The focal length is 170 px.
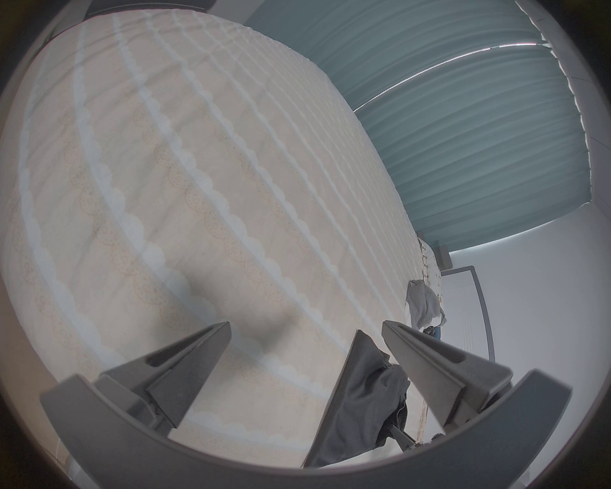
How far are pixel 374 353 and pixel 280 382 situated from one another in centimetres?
18.7

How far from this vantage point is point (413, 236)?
1076 millimetres

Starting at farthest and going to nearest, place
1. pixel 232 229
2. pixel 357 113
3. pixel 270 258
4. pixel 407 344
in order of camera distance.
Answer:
pixel 357 113
pixel 270 258
pixel 232 229
pixel 407 344

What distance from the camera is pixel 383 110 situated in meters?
1.05

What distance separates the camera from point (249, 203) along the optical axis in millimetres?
173

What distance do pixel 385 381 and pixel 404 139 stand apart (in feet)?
5.25

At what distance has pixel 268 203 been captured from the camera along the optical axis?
0.19 metres

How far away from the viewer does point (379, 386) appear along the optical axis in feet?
0.79

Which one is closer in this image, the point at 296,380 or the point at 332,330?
the point at 296,380

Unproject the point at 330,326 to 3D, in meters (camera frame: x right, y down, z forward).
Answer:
(0.036, 0.115, 0.217)

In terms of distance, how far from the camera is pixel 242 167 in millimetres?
176

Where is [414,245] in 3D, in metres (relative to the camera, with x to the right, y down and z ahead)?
(0.757, 0.003, 1.011)

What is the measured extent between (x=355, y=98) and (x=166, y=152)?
159.9 centimetres

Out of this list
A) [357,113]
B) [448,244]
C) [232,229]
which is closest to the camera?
[232,229]

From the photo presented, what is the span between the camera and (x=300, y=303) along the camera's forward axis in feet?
0.63

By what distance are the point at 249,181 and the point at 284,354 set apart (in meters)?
0.20

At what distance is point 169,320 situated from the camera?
0.307 ft

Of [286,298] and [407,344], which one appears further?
[286,298]

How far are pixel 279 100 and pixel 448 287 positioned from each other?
1727mm

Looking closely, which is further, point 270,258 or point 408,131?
point 408,131

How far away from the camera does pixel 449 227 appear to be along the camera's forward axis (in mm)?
1350

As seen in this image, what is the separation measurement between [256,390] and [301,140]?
0.38 metres

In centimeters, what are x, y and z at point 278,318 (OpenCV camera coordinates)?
(-2.7, 7.7, 16.3)
